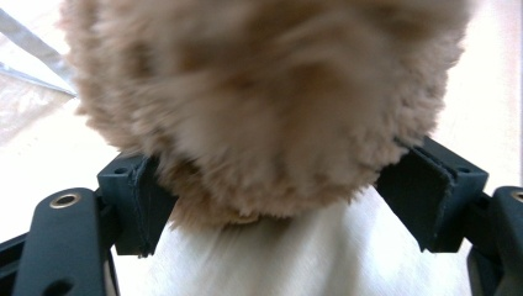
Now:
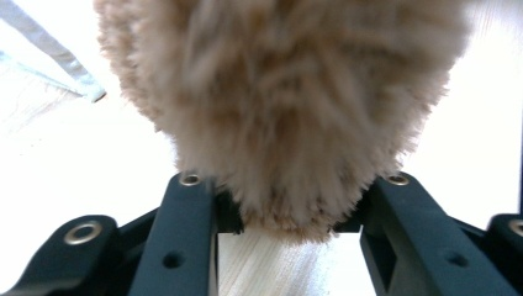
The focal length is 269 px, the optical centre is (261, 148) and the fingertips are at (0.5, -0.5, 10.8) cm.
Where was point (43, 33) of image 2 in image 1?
[27, 33]
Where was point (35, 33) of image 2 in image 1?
[19, 34]
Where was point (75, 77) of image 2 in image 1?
[65, 77]
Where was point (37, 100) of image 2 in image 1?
[35, 105]
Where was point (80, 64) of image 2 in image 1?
[68, 64]
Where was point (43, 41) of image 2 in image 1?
[28, 41]
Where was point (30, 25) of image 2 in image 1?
[12, 25]
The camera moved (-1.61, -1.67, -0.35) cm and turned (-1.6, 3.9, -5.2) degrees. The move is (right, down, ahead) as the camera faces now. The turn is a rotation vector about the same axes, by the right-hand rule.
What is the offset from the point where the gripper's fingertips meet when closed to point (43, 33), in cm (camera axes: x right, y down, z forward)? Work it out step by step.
Match in image 1: (27, 33)
Lens distortion: small
Without the rotation = (27, 33) rotated by (1.6, -3.9, 5.2) degrees = (2, -7)
Shift in x = 2 − 43 = -41 px
Pixels from centre = 2 − 261 = -259 px
Depth = (focal length × move right − pixels from centre × move ahead) ÷ shift = (269 × (-1.61) − (-259) × (-0.35)) ÷ (-41) = (-433.09 − 90.65) ÷ (-41) = -523.74 ÷ (-41) = 12.8 cm
Right of the camera = (x − centre x) × depth ÷ focal length = (43 − 261) × 12.8 ÷ 269 = -10.4 cm
Down from the camera = (y − centre y) × depth ÷ focal length = (33 − 148) × 12.8 ÷ 269 = -5.5 cm
Offset = (right, down, depth) − fingertips = (-10.4, -5.5, 12.8) − (0.5, -0.5, 10.8) = (-10.9, -5.0, 2.0) cm
Between the fingers? no
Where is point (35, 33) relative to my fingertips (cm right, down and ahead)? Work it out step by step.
Match in image 1: (19, 34)
Lens distortion: small
Without the rotation = (19, 34) rotated by (1.6, -3.9, 5.2) degrees = (-7, -7)
Shift in x = -7 − 35 = -42 px
Pixels from centre = -7 − 261 = -268 px
Depth = (focal length × move right − pixels from centre × move ahead) ÷ shift = (269 × (-1.61) − (-268) × (-0.35)) ÷ (-42) = (-433.09 − 93.8) ÷ (-42) = -526.89 ÷ (-42) = 12.5 cm
Right of the camera = (x − centre x) × depth ÷ focal length = (35 − 261) × 12.5 ÷ 269 = -10.5 cm
Down from the camera = (y − centre y) × depth ÷ focal length = (33 − 148) × 12.5 ÷ 269 = -5.3 cm
Offset = (right, down, depth) − fingertips = (-10.5, -5.3, 12.5) − (0.5, -0.5, 10.8) = (-11.0, -4.8, 1.7) cm
Between the fingers? no
